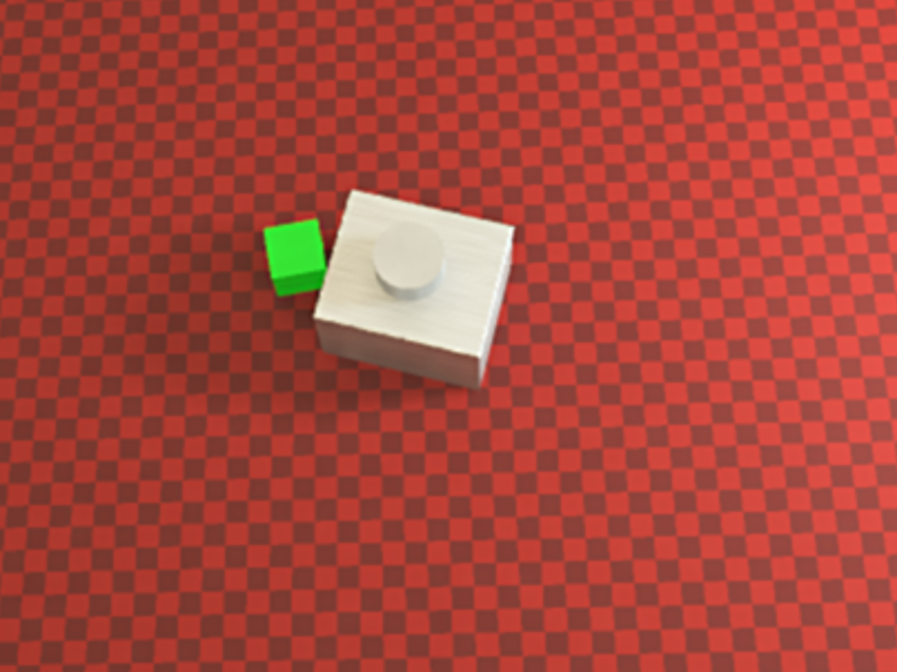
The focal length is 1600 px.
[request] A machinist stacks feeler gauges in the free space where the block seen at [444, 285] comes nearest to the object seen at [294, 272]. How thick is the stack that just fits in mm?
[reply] 6
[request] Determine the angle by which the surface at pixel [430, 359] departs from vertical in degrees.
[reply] 0
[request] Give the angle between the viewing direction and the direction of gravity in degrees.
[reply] 18
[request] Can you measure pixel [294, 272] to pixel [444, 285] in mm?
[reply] 83
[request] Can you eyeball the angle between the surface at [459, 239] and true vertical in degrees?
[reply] 90
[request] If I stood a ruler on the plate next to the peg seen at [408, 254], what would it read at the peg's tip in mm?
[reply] 18
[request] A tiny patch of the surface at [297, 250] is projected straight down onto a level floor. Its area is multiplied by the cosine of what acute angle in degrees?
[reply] 0
